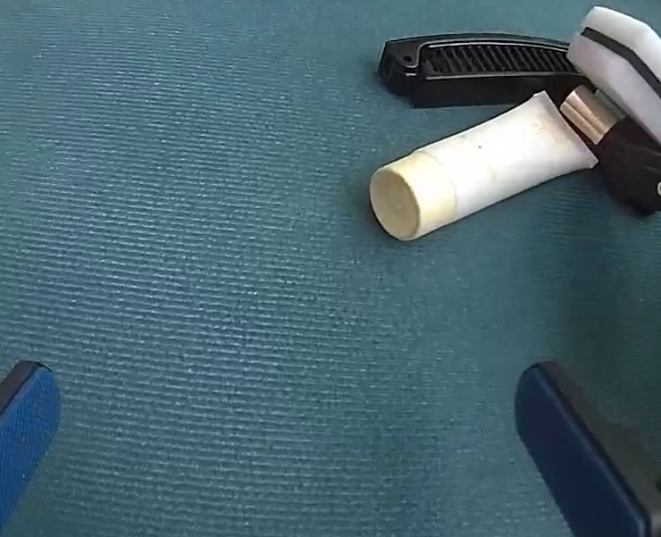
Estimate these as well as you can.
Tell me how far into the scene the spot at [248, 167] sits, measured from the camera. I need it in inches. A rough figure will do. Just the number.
7
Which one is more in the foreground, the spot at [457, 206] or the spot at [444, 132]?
spot at [457, 206]
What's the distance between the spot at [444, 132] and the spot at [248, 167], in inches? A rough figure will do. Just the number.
3
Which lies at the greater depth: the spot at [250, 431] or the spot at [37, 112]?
spot at [37, 112]
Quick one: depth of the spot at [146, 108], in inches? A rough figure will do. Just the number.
7
